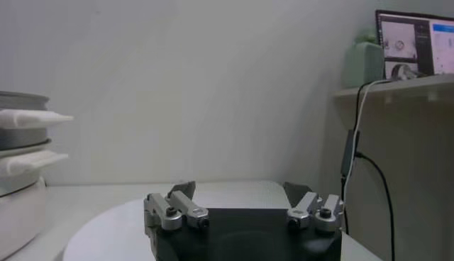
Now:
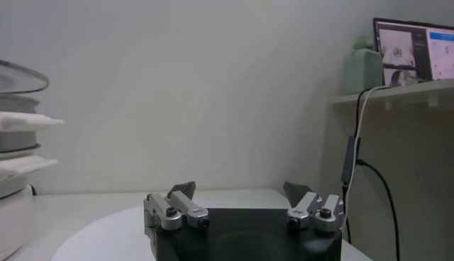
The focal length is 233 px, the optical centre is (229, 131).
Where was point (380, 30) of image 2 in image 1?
[382, 23]
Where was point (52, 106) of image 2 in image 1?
[59, 101]
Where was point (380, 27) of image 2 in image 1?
[382, 19]
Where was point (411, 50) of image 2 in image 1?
[414, 43]
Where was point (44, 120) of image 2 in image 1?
[55, 117]
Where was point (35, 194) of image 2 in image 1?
[46, 185]
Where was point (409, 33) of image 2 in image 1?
[412, 25]
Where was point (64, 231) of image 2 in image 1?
[75, 221]
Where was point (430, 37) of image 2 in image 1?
[433, 29]
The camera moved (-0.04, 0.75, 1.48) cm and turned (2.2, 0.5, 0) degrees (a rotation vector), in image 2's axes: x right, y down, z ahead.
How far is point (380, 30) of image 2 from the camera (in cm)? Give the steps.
In image 1: (382, 23)
Lens distortion: small
Corrected for the turn = (382, 23) rotated by (-2.2, -0.5, 0) degrees = (377, 34)
Shift in y = 34 - 30 = 4 px, too small to triangulate
Depth by eye ≈ 77.5 cm
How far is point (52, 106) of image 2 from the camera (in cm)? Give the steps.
In image 1: (59, 101)
Lens distortion: small
Corrected for the turn = (59, 101) rotated by (-2.2, -0.5, 0) degrees = (57, 110)
Shift in x = 57 - 52 = 5 px, too small to triangulate
Depth by eye ≈ 58.7 cm
